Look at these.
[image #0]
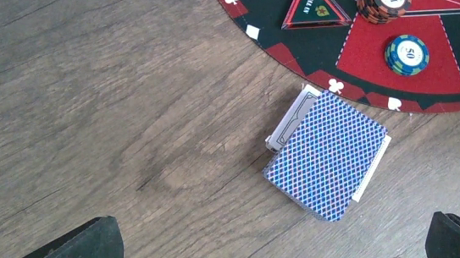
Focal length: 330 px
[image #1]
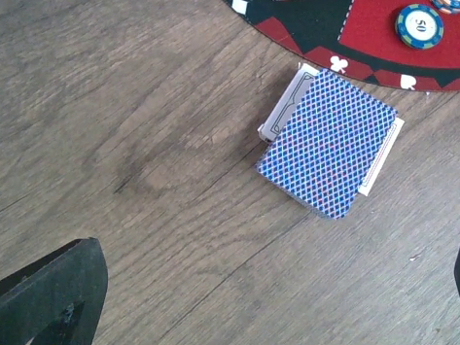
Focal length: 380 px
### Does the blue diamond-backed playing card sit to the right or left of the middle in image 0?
right

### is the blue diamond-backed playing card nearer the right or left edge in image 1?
right

